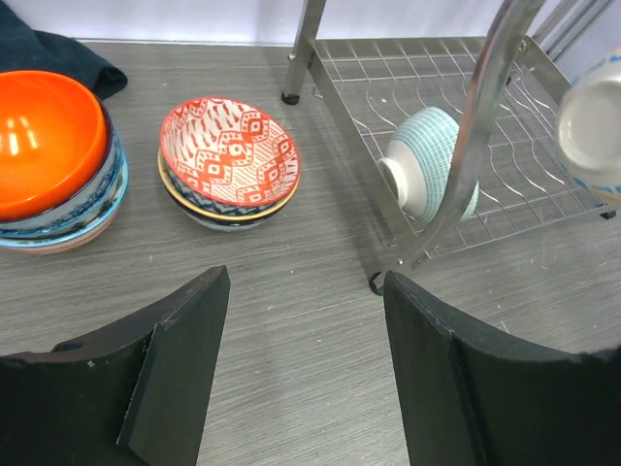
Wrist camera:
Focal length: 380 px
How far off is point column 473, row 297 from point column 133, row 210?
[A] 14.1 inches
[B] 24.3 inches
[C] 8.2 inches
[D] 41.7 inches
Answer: A
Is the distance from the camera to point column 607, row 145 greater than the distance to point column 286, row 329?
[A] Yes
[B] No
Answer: B
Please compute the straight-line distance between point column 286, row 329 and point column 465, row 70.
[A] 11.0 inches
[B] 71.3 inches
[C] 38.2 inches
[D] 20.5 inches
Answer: D
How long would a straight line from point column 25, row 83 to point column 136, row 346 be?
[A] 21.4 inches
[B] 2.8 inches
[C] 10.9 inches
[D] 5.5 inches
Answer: C
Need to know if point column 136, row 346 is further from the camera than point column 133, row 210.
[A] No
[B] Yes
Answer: A
